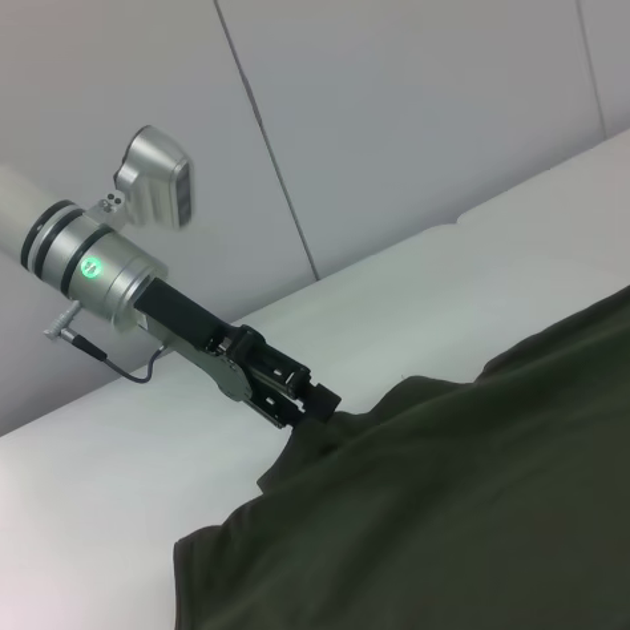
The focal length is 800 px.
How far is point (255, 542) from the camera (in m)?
0.497
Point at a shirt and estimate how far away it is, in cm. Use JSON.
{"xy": [465, 505], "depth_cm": 45.9}
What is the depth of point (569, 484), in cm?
44.6
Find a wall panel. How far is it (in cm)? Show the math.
Location: (399, 120)
Endpoints: (270, 138), (582, 24)
Size in the image = sqrt((582 - 270)**2 + (138 - 24)**2) = 332 px
True size ~ 37.6 cm
Depth = focal length * true size / size in the image = 800 * 37.6 / 332 = 90.6 cm
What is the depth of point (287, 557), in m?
0.476
